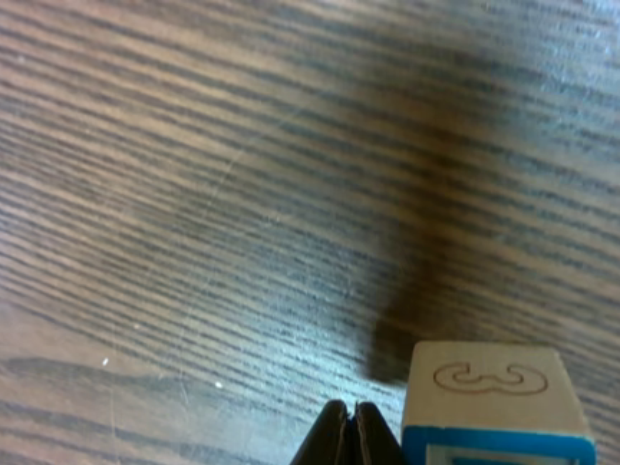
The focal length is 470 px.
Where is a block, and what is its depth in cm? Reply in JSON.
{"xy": [498, 444], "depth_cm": 7.5}
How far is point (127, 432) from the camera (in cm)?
13.0
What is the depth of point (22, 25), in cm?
10.2
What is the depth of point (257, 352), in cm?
11.3
